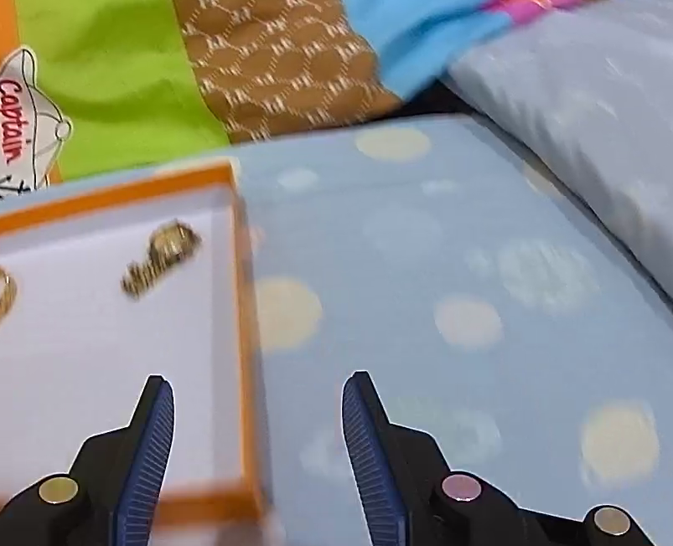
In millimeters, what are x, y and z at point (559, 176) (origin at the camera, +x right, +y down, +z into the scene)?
(139, -58, 296)

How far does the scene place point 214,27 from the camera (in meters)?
0.41

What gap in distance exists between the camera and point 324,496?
0.583 feet

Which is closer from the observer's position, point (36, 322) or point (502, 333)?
point (502, 333)

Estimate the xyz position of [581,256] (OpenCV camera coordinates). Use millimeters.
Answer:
(132, -8, 257)

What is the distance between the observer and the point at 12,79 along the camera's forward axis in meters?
0.39

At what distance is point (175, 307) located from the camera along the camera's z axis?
257 millimetres

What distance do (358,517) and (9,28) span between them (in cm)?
48.1

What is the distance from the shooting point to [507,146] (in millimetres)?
344

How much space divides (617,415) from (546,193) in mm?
156

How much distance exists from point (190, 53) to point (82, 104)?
0.11 m

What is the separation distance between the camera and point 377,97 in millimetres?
388

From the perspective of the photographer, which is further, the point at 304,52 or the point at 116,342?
the point at 304,52

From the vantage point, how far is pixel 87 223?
0.30 meters

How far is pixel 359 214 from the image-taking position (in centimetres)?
30.0

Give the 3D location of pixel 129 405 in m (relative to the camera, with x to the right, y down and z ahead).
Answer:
(-0.091, 0.060, 0.213)

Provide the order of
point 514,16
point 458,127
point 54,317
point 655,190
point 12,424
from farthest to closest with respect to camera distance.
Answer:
1. point 514,16
2. point 458,127
3. point 54,317
4. point 655,190
5. point 12,424

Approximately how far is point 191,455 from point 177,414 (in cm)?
2.2

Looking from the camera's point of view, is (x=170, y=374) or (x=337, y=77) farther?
(x=337, y=77)

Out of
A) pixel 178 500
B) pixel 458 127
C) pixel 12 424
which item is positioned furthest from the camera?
pixel 458 127

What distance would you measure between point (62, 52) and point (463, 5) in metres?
0.36

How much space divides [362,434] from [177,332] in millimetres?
161

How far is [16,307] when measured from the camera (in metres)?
0.26
